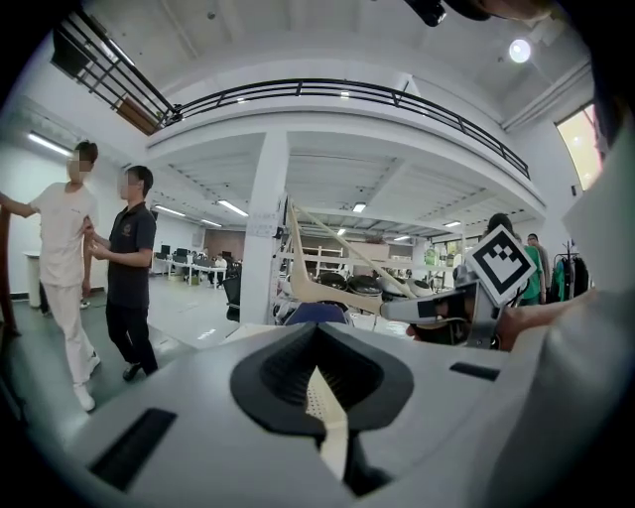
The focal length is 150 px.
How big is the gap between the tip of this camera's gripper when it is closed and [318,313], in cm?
90.6

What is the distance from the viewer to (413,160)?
1.42 metres

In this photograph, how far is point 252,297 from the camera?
1200 millimetres

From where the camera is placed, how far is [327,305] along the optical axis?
1045 mm

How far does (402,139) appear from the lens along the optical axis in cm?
120.4

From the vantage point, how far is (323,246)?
15.758 feet

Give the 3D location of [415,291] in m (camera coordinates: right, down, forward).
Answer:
(0.998, 0.397, 1.328)

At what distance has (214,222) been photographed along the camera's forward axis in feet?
14.11

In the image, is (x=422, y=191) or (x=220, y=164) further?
(x=422, y=191)

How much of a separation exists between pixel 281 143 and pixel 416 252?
438.7 centimetres

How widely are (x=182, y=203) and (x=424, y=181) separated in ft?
20.21

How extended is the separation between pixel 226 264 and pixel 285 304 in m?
4.62

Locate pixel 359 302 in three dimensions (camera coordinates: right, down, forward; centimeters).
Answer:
(6.7, 7.7, 21.9)

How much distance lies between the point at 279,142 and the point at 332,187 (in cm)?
179.8

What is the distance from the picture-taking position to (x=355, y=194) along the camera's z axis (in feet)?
10.16

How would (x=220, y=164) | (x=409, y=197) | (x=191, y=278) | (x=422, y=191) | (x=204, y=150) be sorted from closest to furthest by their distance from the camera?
1. (x=204, y=150)
2. (x=220, y=164)
3. (x=422, y=191)
4. (x=409, y=197)
5. (x=191, y=278)

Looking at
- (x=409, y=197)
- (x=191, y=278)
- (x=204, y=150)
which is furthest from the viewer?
(x=191, y=278)

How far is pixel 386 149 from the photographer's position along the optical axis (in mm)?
1342

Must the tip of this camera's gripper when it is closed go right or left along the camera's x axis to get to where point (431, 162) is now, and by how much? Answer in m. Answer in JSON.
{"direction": "right", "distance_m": 1.349}

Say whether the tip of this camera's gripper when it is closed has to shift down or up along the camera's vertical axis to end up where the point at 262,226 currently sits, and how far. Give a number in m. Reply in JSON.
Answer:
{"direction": "up", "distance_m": 0.263}

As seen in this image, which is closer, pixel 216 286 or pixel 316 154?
pixel 316 154

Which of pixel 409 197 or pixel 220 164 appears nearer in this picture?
pixel 220 164

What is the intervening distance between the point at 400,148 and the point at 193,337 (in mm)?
3716

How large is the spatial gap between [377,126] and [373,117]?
126mm

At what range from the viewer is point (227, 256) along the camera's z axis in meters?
4.69

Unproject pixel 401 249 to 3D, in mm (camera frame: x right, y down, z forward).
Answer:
(2866, -82, 4655)

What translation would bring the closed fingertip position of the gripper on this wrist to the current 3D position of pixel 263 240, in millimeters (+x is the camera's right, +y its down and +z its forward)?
(-444, -148, 1090)
